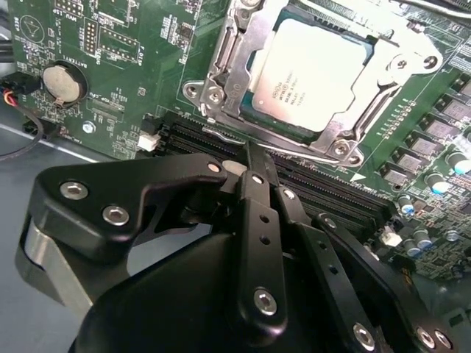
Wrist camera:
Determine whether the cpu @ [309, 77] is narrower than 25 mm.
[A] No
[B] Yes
A
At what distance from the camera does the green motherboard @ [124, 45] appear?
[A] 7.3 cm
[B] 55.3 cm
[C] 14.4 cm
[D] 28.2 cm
C
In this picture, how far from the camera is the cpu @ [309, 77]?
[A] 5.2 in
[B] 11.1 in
A
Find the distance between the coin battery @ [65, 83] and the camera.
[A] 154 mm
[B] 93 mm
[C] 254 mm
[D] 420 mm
A
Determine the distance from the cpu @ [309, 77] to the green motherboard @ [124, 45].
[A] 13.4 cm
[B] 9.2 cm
B
